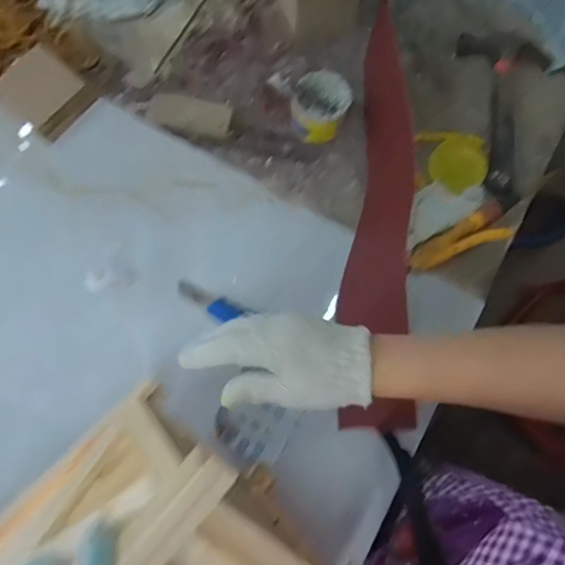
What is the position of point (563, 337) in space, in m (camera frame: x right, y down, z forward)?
(0.211, 0.041, 0.352)

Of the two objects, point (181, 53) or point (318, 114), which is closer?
point (318, 114)

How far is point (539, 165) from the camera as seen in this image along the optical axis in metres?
0.64

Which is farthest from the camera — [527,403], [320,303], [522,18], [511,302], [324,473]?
[511,302]

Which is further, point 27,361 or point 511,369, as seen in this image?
point 27,361

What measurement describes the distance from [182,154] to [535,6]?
546 mm

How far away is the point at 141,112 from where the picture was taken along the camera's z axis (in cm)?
65.8

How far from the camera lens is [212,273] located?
60.7 centimetres

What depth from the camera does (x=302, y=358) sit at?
0.37m

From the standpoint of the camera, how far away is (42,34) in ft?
2.23

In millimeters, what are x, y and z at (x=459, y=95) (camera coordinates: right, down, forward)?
(269, -284, 711)

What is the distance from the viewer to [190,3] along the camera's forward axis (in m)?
0.71

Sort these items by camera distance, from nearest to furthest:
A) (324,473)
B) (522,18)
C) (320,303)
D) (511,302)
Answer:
(324,473) < (320,303) < (522,18) < (511,302)

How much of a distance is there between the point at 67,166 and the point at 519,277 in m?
1.12

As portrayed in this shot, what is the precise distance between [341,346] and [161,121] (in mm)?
451

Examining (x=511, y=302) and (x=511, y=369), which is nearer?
(x=511, y=369)

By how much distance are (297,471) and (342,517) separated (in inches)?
2.88

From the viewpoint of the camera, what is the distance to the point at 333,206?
669mm

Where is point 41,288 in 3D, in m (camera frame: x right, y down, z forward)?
(-0.302, 0.008, 0.586)

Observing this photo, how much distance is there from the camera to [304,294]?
0.62m

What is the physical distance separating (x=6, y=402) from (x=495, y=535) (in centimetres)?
54.2

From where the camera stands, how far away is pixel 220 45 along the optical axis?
2.308 feet

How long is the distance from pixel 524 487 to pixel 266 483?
0.93 meters
